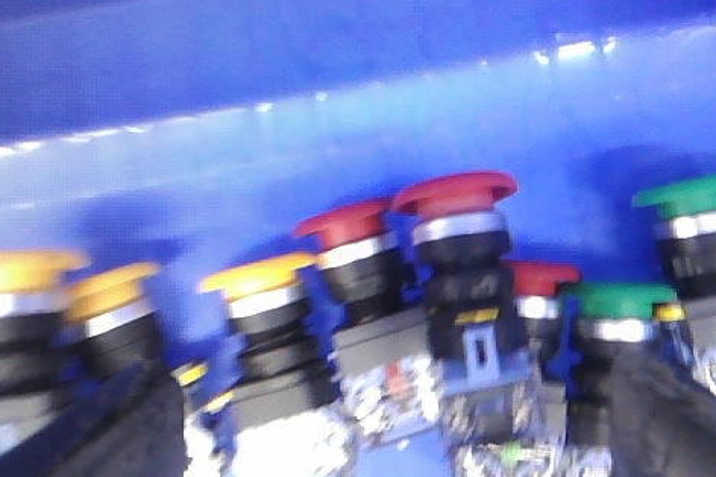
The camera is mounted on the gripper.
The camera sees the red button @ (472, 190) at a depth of 9 in.
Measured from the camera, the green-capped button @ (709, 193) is 10 in away.
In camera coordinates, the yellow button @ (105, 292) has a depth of 9 in.
